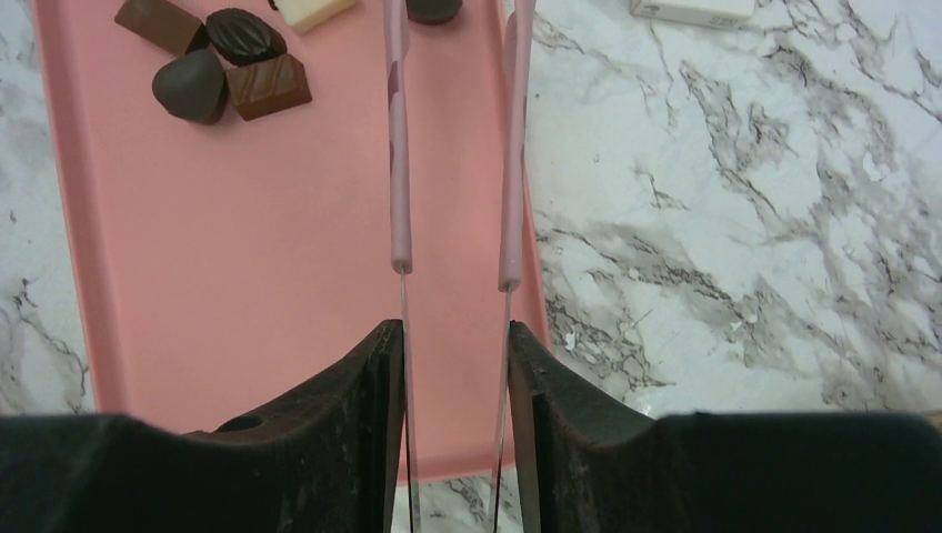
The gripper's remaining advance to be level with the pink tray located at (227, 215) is 0.093 m.
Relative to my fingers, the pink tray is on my left.
